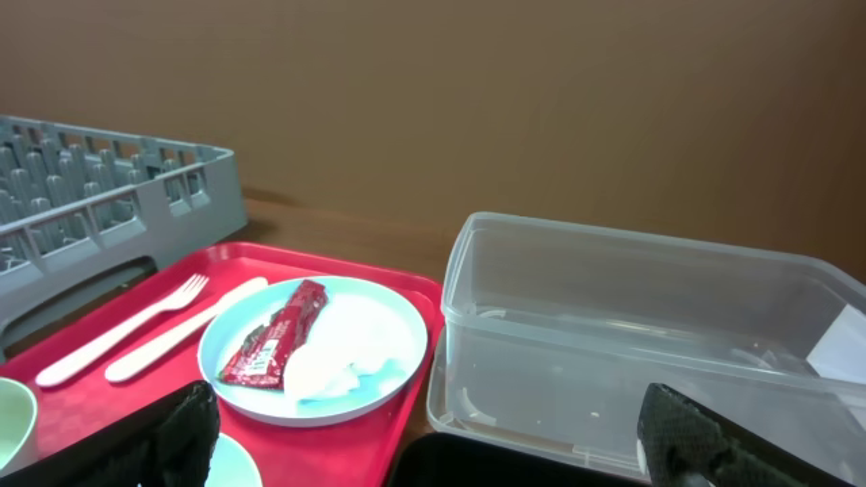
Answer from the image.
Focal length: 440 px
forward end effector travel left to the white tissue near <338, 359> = 0.207 m
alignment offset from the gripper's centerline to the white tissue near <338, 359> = left 0.073 m, down 0.158 m
